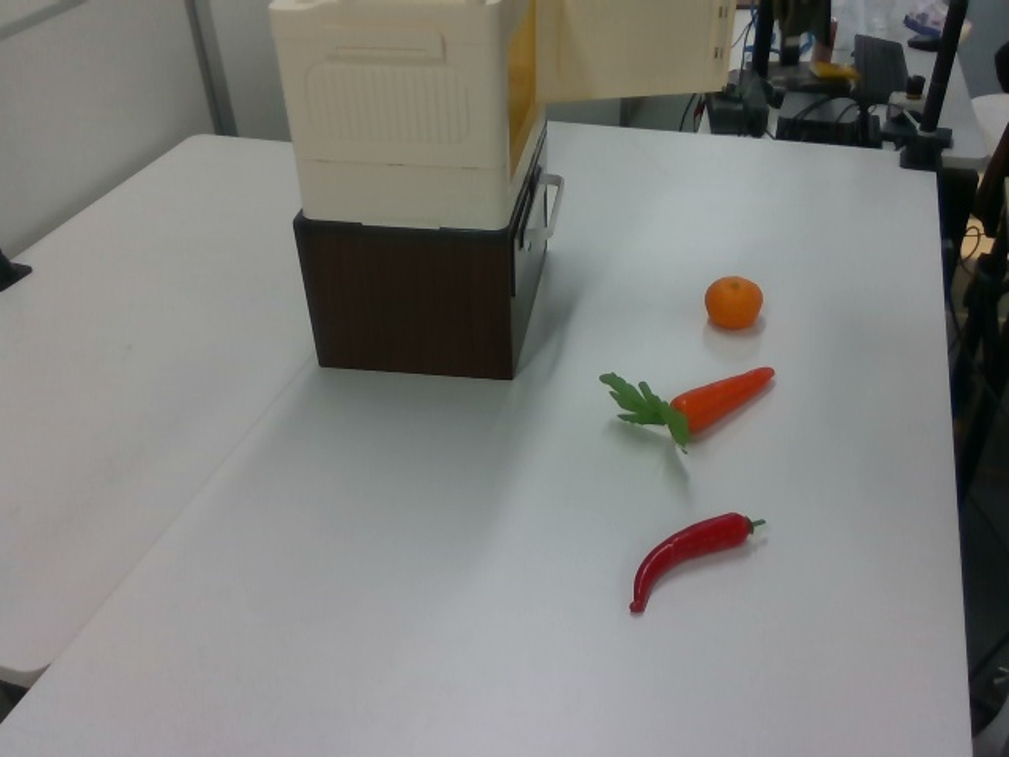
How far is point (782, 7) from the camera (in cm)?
107.5
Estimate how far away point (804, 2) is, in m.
1.029
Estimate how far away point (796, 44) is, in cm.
110.2
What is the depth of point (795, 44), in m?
1.102
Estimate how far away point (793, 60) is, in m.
1.114
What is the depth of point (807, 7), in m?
1.035
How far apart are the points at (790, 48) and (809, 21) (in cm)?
4.9
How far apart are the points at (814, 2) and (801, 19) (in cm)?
2.8
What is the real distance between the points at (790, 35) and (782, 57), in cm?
2.9
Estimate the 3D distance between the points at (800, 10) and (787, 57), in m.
0.077
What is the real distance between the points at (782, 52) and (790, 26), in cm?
5.2
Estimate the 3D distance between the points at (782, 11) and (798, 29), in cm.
2.7
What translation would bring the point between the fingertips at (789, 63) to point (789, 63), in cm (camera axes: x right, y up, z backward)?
-0.2, -0.2, 0.7
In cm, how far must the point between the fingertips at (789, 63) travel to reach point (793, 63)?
0.8
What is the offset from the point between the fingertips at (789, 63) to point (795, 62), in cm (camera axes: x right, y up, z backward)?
0.3, -0.2, 1.3
